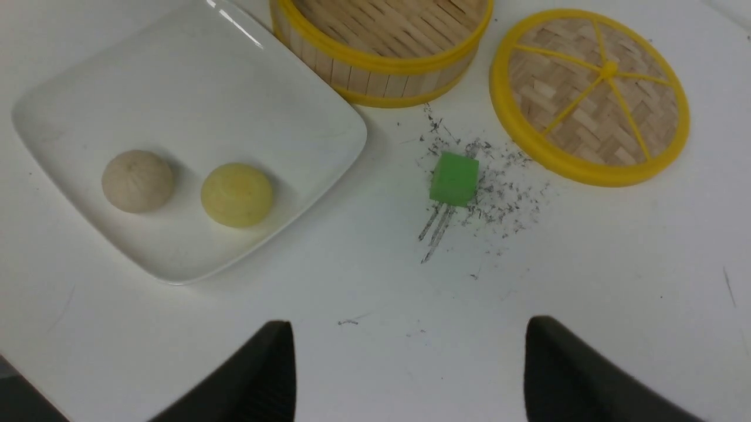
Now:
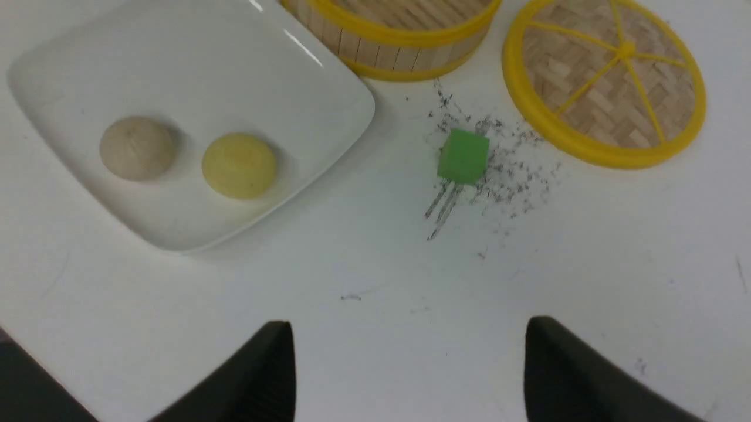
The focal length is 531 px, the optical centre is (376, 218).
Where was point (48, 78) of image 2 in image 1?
[50, 116]
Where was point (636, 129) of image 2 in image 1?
[621, 147]
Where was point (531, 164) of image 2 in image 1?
[521, 184]
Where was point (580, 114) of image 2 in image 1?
[566, 134]
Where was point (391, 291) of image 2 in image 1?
[387, 313]
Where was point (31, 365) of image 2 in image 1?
[39, 397]
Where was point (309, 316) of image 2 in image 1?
[308, 341]
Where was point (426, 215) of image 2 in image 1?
[419, 238]
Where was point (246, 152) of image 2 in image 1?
[243, 183]
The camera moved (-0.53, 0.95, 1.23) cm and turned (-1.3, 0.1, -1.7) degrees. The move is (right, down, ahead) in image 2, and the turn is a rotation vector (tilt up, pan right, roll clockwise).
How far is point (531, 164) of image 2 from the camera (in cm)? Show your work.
Match in image 1: (521, 184)
Lens distortion: small
With the camera's turn undone = (521, 184) rotated by (1.3, -0.1, 1.7) degrees = (521, 176)
Parallax in y = 176 - 164 = 12 px
Pixels from centre = 176 - 218 = -42 px
Depth = (focal length · move down - pixels from centre · move ahead) / parallax = (531 · 0.95 - (-42) · 1.23) / 12 = (504.45 - (-51.66)) / 12 = 556.11 / 12 = 46.3 cm
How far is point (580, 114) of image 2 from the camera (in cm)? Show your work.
Match in image 1: (566, 134)
Lens distortion: small
With the camera's turn undone = (566, 134) rotated by (1.3, -0.1, 1.7) degrees = (568, 127)
Parallax in y = 127 - 114 = 13 px
Pixels from centre = 127 - 218 = -91 px
Depth = (focal length · move down - pixels from centre · move ahead) / parallax = (531 · 0.95 - (-91) · 1.23) / 13 = (504.45 - (-111.93)) / 13 = 616.38 / 13 = 47.4 cm
